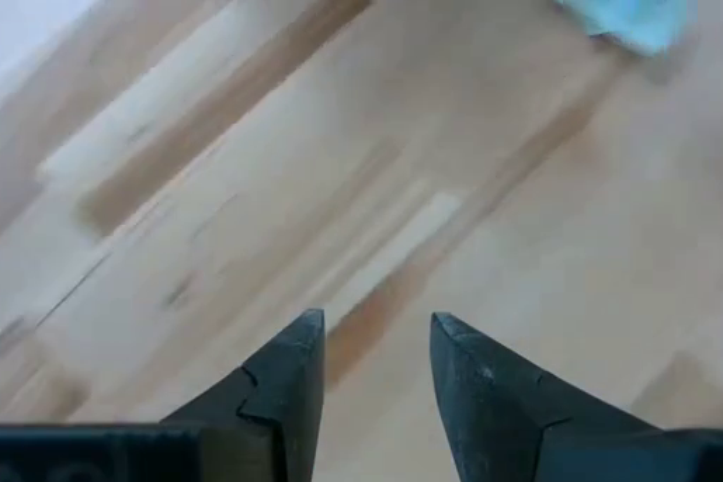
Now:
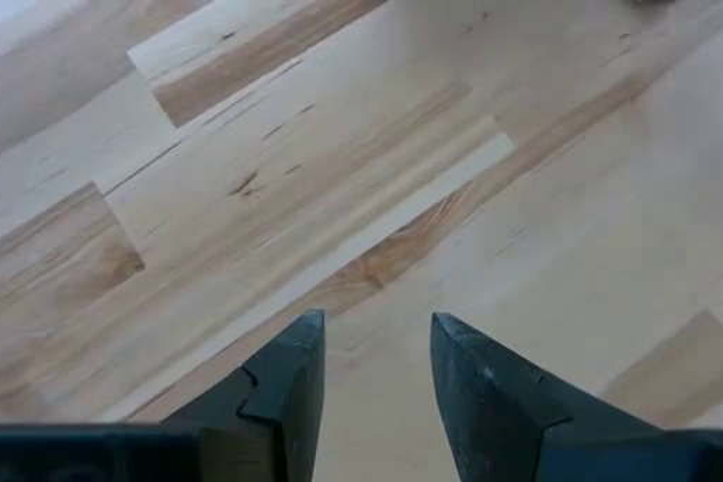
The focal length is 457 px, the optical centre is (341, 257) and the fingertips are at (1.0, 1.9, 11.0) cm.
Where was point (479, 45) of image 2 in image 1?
[406, 94]
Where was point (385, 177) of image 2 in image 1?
[332, 253]
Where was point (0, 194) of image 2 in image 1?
out of view
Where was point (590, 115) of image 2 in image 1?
[532, 158]
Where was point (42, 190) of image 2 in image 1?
out of view
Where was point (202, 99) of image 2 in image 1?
[124, 205]
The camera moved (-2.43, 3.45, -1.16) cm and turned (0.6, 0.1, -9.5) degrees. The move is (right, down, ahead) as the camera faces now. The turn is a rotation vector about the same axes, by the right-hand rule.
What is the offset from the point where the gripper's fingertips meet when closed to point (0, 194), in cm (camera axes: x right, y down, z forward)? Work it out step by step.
In image 1: out of view, so can't triangulate
Depth ≈ 18.5 cm
Right of the camera ≈ -14.0 cm
Down from the camera ≈ -2.6 cm
Offset = (right, down, depth) − fingertips = (-14.0, -2.6, 18.5) − (1.0, 1.9, 11.0) = (-15.0, -4.5, 7.5) cm
Between the fingers? no
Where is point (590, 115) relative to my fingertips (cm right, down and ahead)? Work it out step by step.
In image 1: (532, 158)
Lens distortion: small
Without the rotation = (532, 158) rotated by (-0.6, -0.1, 9.5) degrees = (544, 196)
Parallax in y = 196 − 115 = 81 px
Pixels from centre = 196 − 257 = -61 px
Depth = (focal length × move down − pixels from centre × move ahead) / parallax = (457 × 3.45 − (-61) × (-1.16)) / 81 = (1576.65 − 70.76) / 81 = 1505.89 / 81 = 18.6 cm
Right of the camera = (x − centre x) × depth / focal length = (590 − 341) × 18.6 / 457 = 10.1 cm
Down from the camera = (y − centre y) × depth / focal length = (115 − 257) × 18.6 / 457 = -5.8 cm
Offset = (right, down, depth) − fingertips = (10.1, -5.8, 18.6) − (1.0, 1.9, 11.0) = (9.1, -7.7, 7.6) cm
Between the fingers? no
